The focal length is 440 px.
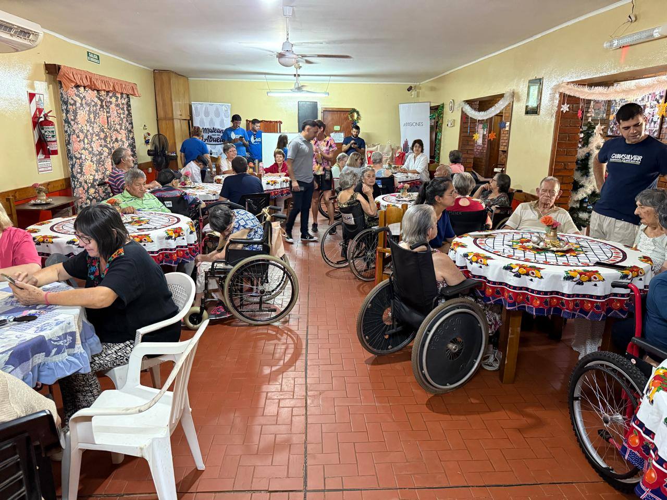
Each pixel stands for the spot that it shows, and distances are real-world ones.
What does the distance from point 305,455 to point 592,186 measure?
5.37 m

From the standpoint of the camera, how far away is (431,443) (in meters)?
2.38

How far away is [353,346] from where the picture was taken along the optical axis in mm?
3441

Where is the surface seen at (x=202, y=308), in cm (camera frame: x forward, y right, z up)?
(367, -109, -48)

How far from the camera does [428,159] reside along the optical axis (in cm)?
805

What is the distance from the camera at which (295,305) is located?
4.21m

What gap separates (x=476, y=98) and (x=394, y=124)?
15.3 feet

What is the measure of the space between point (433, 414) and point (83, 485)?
187 centimetres

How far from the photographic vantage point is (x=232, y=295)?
3.63 meters

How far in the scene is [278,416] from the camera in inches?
102

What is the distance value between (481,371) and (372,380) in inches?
31.1

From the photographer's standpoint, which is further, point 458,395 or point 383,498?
point 458,395

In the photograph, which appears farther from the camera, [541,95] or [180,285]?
[541,95]

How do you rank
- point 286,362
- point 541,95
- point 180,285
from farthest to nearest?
point 541,95, point 286,362, point 180,285

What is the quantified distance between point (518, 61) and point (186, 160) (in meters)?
5.75

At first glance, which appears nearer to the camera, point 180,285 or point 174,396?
point 174,396

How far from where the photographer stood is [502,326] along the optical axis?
3.00 meters

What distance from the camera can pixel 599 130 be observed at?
18.7ft

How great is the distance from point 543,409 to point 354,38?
5.41m

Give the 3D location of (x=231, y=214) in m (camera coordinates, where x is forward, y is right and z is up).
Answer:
(3.66, -0.85, 0.30)

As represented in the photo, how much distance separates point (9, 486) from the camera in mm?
1246

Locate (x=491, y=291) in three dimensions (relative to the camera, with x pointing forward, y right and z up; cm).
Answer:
(274, 98, -26)

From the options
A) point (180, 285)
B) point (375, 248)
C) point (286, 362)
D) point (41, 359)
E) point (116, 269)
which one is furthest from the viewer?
point (375, 248)
